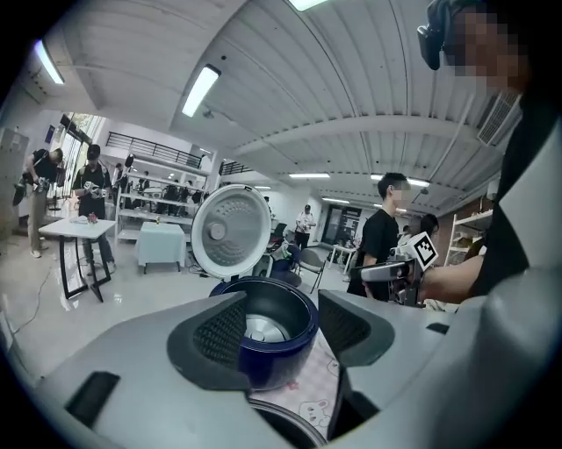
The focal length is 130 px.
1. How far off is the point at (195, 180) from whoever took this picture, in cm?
Approximately 298.3 cm.
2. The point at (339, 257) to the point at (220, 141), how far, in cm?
510.1 cm
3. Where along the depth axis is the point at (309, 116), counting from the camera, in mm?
I'd estimate 1762 mm.
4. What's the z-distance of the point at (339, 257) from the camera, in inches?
About 168.5 in from the camera.
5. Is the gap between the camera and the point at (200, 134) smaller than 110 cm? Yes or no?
No.
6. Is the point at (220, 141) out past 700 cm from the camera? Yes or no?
No.
